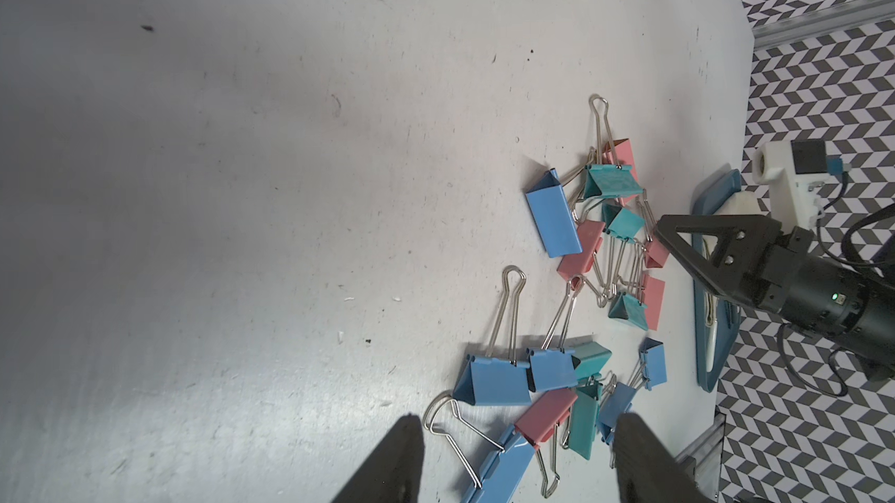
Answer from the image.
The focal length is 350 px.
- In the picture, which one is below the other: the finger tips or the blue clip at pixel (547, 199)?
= the finger tips
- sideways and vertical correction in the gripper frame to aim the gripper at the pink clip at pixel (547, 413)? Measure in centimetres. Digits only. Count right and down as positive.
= 3.4, 14.4
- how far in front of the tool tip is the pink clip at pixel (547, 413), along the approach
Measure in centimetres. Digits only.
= 10.8
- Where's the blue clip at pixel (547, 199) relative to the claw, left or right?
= right
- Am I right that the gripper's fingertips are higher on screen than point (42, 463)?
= yes
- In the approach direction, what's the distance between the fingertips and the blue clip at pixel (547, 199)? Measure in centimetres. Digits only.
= 15.5
